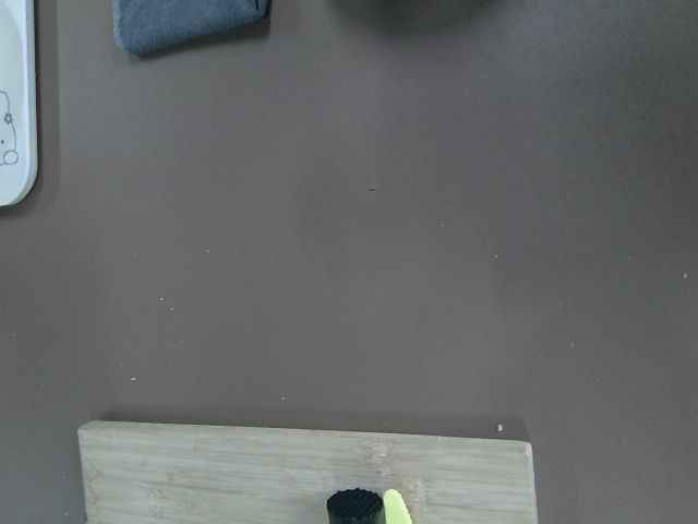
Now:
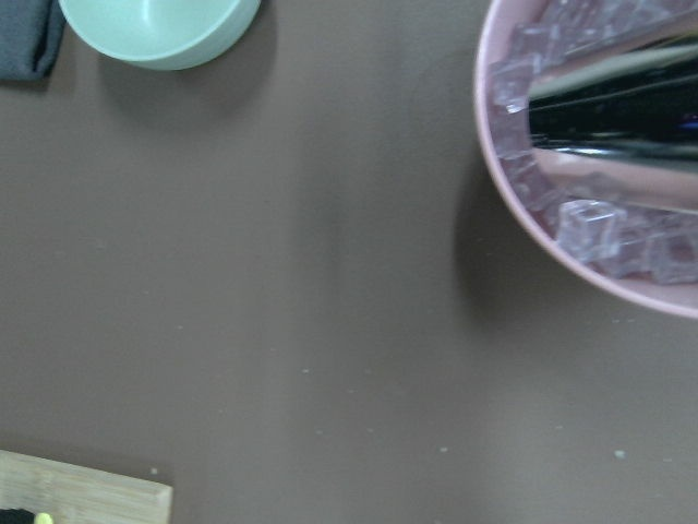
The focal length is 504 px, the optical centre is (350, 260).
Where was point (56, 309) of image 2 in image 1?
[337, 268]
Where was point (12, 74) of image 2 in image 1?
[234, 20]
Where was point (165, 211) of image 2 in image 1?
[444, 126]
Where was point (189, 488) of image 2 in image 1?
[550, 441]
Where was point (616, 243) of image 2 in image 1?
out of view
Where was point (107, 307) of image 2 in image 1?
[397, 252]
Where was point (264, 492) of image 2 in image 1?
[657, 433]
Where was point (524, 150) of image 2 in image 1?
out of view
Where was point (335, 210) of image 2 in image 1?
[684, 62]
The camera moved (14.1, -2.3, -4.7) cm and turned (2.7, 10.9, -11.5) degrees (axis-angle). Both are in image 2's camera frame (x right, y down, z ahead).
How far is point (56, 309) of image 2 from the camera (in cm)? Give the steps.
Same point in image 1: (337, 268)
Lens distortion: small
With the camera's turn undone = (337, 268) rotated by (-2.7, -10.9, 11.5) degrees = (236, 280)
Parallax in x = 236 - 56 = 180 px
Pixels from centre = 236 - 350 = -114 px
Depth = (focal length × move right - pixels from centre × move ahead) / parallax = (504 × 14.1 - (-114) × (-4.7)) / 180 = (7106.4 - 535.8) / 180 = 6570.6 / 180 = 36.5 cm
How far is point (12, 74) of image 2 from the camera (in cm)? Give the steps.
Same point in image 1: (234, 20)
Lens distortion: small
With the camera's turn undone = (234, 20) rotated by (-2.7, -10.9, 11.5) degrees = (183, 8)
Parallax in x = 183 - 12 = 171 px
Pixels from centre = 183 - 350 = -167 px
Depth = (focal length × move right - pixels from centre × move ahead) / parallax = (504 × 14.1 - (-167) × (-4.7)) / 171 = (7106.4 - 784.9) / 171 = 6321.5 / 171 = 37.0 cm
